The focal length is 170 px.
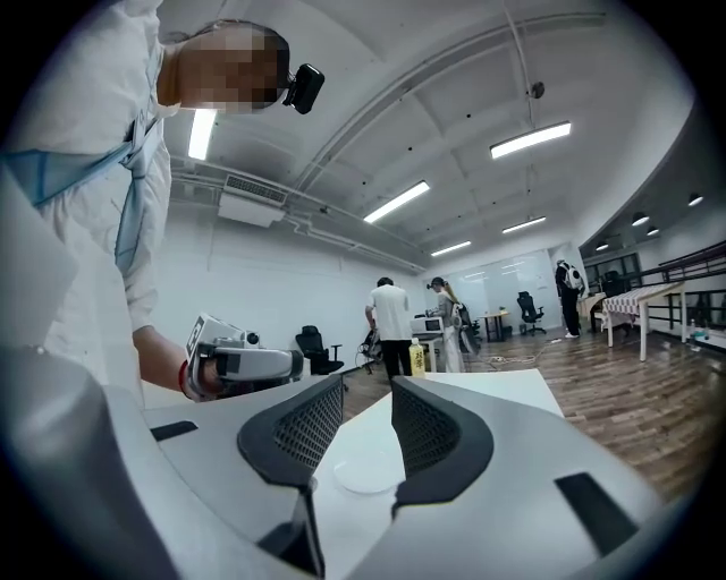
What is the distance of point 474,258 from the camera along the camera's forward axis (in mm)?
4770

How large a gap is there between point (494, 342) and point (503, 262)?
2.33 m

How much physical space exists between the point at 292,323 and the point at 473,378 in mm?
2658

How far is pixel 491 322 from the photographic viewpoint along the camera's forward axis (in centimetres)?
419.5

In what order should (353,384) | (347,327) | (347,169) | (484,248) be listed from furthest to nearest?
(484,248) → (347,327) → (353,384) → (347,169)

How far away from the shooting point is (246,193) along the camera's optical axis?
1745 millimetres

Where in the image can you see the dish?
(370, 474)

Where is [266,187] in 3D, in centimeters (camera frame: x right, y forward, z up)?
(-128.3, 181.7, 135.1)

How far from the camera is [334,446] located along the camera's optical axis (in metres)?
0.34

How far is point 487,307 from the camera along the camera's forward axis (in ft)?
14.42

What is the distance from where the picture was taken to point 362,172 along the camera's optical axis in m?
2.52

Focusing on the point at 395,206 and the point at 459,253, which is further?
the point at 459,253

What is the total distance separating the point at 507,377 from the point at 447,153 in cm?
319.1

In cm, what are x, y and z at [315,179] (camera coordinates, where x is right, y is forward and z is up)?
(-75.2, 225.6, 170.4)

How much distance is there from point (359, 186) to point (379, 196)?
537mm

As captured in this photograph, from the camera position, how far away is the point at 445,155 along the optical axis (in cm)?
223.7

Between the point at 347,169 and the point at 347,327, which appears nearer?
the point at 347,169

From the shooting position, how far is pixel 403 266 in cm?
571.4
